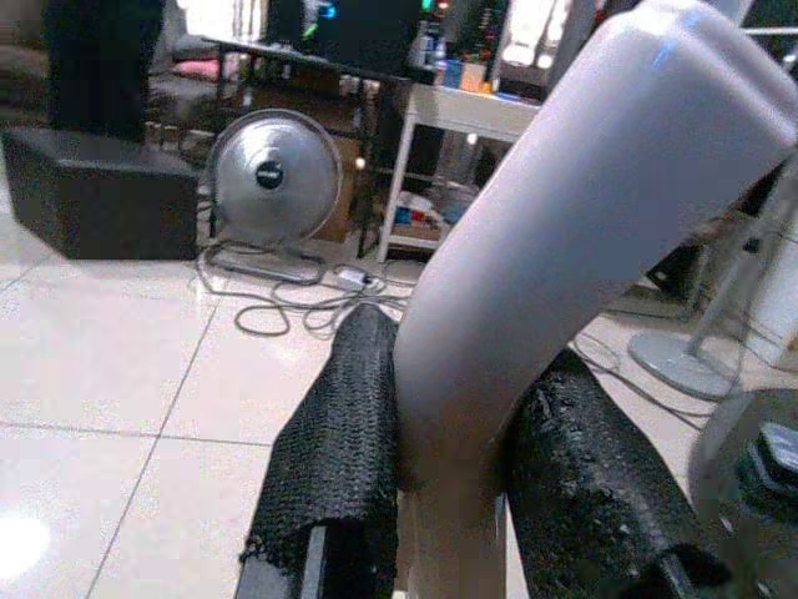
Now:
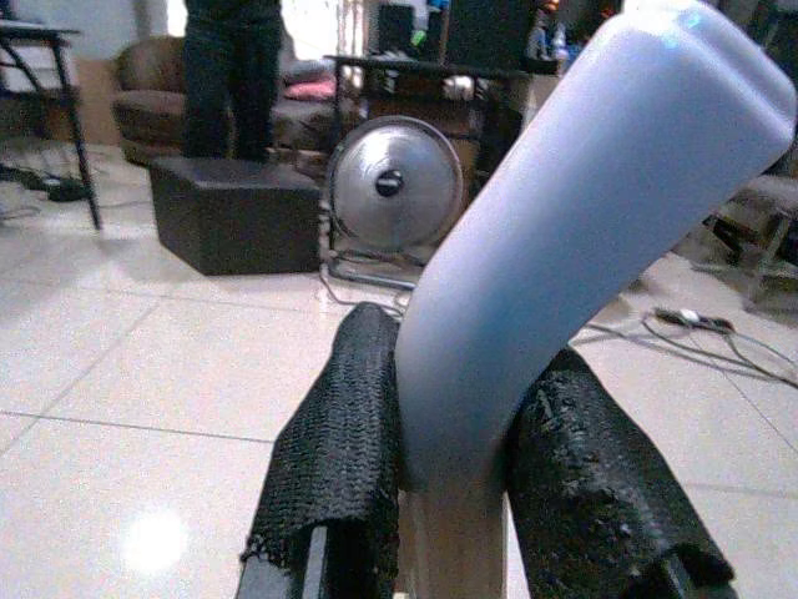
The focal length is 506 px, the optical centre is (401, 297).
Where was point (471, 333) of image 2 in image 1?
moved
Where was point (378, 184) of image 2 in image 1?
[258, 175]
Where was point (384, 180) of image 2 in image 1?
[264, 171]
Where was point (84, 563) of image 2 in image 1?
out of view
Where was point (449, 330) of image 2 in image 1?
moved
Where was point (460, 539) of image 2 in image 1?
on the gripper
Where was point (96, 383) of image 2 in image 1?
out of view
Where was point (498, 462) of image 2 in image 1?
on the gripper
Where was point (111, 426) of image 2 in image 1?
out of view
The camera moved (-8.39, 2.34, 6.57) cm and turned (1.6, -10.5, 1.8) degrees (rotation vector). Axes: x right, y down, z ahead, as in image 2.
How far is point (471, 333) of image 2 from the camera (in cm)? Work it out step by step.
Same point in image 1: it moved, so can't triangulate
Depth ≈ 6.7 cm
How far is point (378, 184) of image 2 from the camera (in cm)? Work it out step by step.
Same point in image 1: (258, 175)
Lens distortion: small
With the camera's turn undone = (258, 175) rotated by (-1.6, 10.5, -1.8) degrees = (351, 197)
Disparity in x = 351 - 378 = -27 px
Pixels from centre = 351 - 401 = -50 px
Depth = (focal length · move right - pixels from centre · move ahead) / disparity = (506 · (-8.39) - (-50) · 6.57) / (-27) = (-4245.34 - (-328.5)) / (-27) = -3916.84 / (-27) = 145.1 cm
